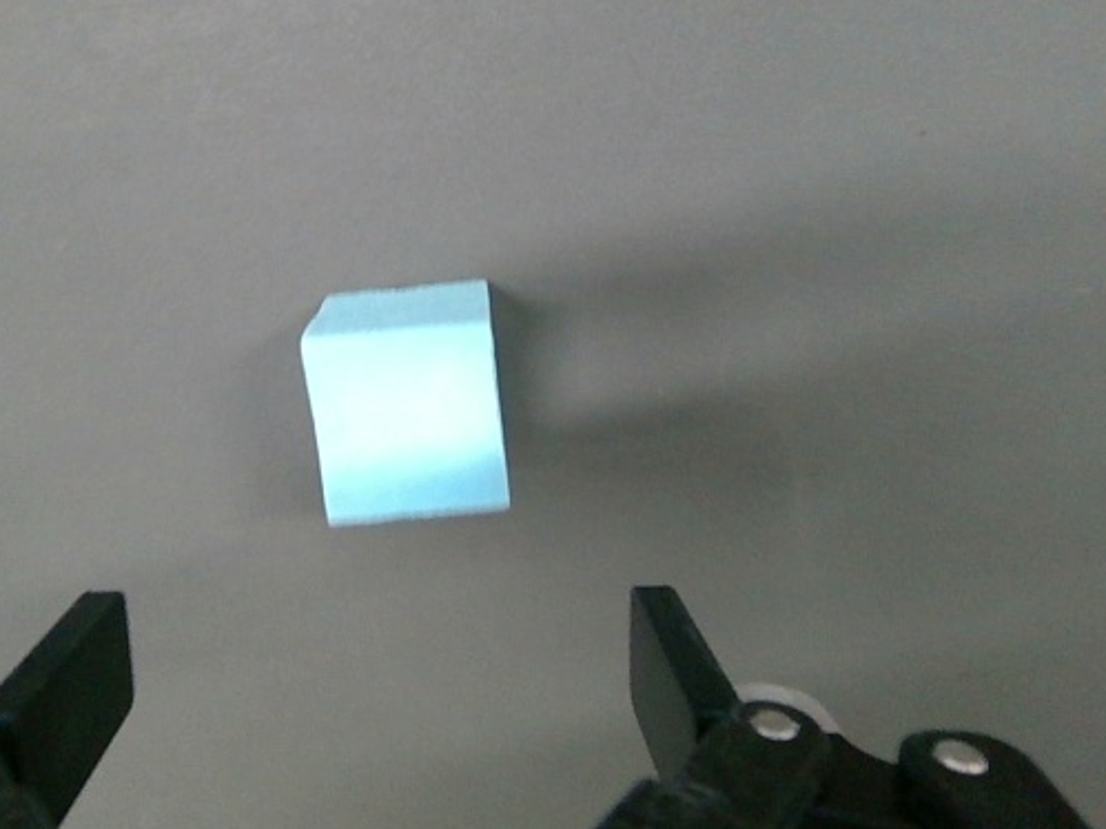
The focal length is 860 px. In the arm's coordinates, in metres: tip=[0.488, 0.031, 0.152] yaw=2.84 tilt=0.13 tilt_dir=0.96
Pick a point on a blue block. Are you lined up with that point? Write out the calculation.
Blue block: pixel (402, 382)
Spot straight below the gripper: (414, 461)
Gap right in the picture: about -0.003 m
Gap up in the picture: about 0.024 m
Picture right, in the arm's axes = (cos(yaw), sin(yaw)) = (cos(2.84), sin(2.84)) = (-0.955, 0.297)
Picture up, in the arm's axes = (-sin(yaw), cos(yaw)) = (-0.297, -0.955)
Move = gap right * picture right + gap up * picture up = -0.003 * (-0.955, 0.297) + 0.024 * (-0.297, -0.955) = (-0.004, -0.024) m
New position = tip + move = (0.488, 0.031) + (-0.004, -0.024) = (0.484, 0.007) m
Length of the move = sqrt((-0.004)^2 + (-0.024)^2) = 0.024 m
Lined up (within 0.02 m)? 0.024 >= 0.02, so no
